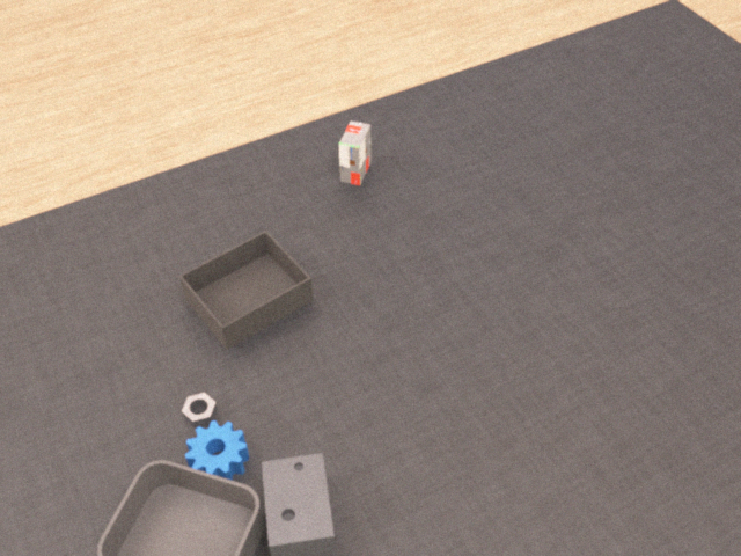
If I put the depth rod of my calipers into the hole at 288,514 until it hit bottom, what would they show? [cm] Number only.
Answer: 0.8
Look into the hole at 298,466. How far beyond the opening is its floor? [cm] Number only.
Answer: 0.5
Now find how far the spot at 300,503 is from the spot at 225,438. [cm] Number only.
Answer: 9.8
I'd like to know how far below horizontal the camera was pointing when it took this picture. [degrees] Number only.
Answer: 49
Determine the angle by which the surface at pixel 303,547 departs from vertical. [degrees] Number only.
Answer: 0
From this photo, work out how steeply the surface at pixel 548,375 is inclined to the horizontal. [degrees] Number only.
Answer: 0
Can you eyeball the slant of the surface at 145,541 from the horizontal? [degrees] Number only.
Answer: 0
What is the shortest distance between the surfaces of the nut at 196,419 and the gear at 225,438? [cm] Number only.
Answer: 1.0
